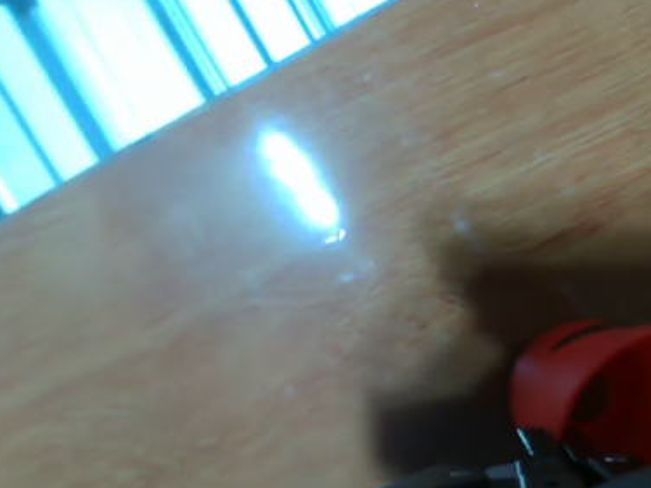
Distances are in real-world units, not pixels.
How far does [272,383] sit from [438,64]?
0.446 feet

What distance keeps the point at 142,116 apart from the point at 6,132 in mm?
50

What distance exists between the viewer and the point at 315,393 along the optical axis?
30.1 centimetres

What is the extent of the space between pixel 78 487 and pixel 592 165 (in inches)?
9.07

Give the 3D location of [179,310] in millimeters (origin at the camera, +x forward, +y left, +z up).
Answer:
(303, 54, -25)

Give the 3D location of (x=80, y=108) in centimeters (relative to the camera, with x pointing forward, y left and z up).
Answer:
(30.4, 8.9, 5.0)

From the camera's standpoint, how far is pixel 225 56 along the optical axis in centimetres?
29.9

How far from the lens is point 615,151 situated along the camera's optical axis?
29.0 centimetres

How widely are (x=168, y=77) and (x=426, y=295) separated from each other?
125 mm

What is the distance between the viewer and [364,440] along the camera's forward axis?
0.988 ft

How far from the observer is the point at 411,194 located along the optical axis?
29.6 centimetres

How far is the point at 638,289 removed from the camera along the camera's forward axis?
292 mm

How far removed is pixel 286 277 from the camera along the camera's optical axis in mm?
300

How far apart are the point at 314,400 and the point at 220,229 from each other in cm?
7.4

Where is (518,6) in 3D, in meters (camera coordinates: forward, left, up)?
(0.290, -0.072, 0.089)

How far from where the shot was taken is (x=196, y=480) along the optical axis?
1.002 feet

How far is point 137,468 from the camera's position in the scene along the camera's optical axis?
0.306 m

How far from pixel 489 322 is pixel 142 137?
0.147 metres
